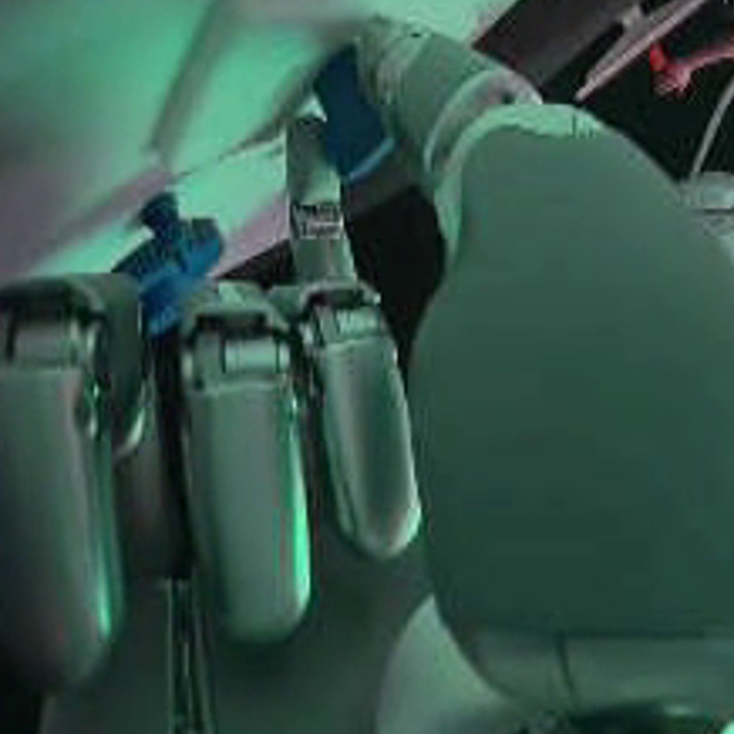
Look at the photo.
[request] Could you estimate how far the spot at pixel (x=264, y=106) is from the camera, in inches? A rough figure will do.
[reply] 4 in
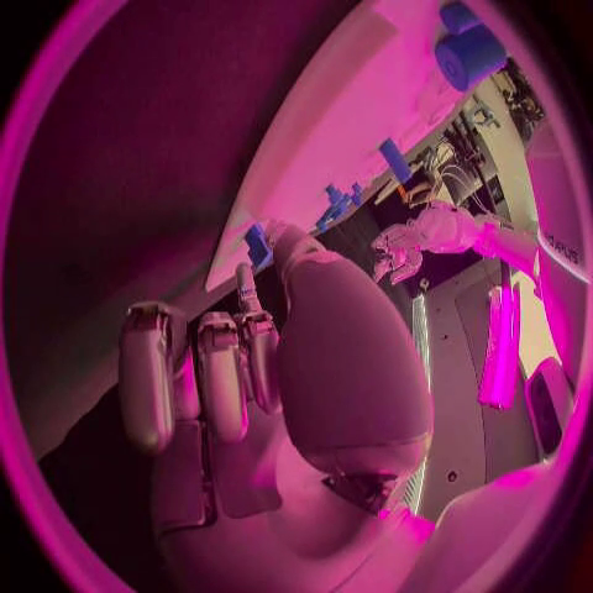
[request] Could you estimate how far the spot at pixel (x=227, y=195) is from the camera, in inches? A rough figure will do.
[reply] 3 in
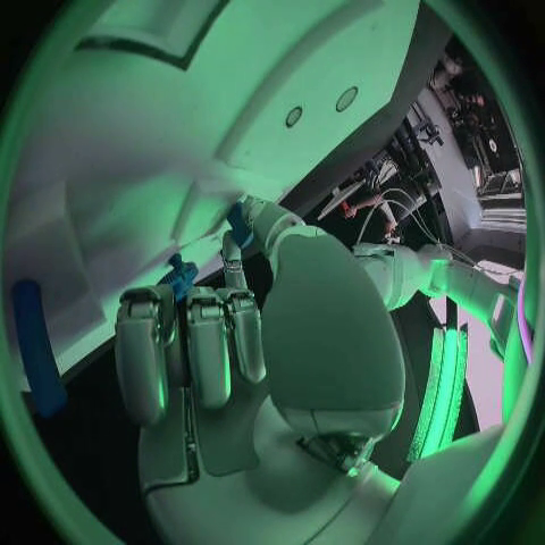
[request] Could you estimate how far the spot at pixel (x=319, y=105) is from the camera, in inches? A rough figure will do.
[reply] 3 in
